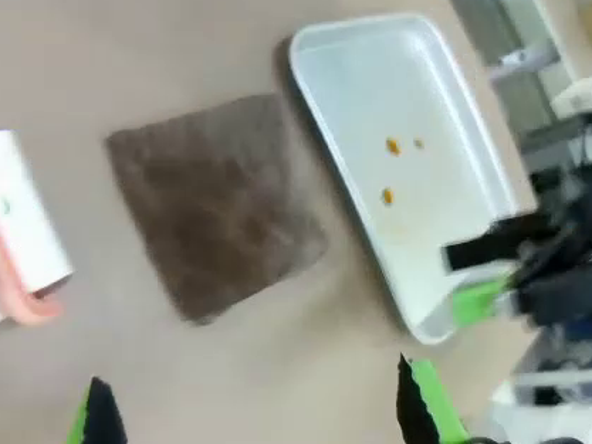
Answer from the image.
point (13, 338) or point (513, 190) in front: point (13, 338)
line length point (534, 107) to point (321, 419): 132 inches
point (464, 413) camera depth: 23 inches
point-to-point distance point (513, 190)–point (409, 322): 16 inches
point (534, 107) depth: 126 inches
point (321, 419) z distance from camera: 18 inches
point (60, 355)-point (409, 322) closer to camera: point (60, 355)
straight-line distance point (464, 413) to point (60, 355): 19 inches
